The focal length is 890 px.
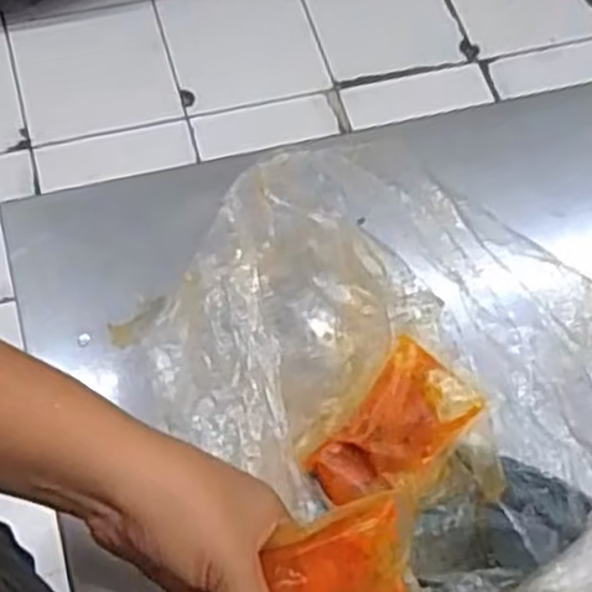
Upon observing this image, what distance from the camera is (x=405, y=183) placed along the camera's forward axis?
0.553 metres

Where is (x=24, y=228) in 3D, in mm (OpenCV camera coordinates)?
(-195, -48, 630)

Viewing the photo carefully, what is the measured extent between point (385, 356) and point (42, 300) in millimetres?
240

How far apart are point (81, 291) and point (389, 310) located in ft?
0.709

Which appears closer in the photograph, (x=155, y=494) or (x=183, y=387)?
(x=155, y=494)

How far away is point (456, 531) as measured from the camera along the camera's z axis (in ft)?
1.789

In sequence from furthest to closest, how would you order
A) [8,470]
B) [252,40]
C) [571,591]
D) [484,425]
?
[252,40] → [484,425] → [571,591] → [8,470]

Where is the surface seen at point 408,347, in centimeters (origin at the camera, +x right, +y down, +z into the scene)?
(7.0, 3.3, 56.5)

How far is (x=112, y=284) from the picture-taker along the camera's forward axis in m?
0.619

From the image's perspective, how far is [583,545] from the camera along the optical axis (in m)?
0.491

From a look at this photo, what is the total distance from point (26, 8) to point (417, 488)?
147.1 centimetres

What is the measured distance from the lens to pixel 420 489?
21.86 inches

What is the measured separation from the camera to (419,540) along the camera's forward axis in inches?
21.28

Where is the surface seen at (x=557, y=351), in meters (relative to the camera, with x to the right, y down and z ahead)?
(0.161, 0.034, 0.556)

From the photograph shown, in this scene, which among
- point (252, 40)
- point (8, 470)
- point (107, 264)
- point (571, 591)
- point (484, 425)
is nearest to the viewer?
point (8, 470)

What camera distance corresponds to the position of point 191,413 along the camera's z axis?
1.550 feet

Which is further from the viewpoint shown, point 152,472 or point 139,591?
point 139,591

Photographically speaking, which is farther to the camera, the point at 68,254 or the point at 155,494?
the point at 68,254

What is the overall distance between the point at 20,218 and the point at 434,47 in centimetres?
141.4

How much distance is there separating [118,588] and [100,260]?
276mm

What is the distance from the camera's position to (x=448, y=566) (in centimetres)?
52.6

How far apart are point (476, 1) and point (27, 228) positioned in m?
1.543

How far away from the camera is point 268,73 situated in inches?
73.67
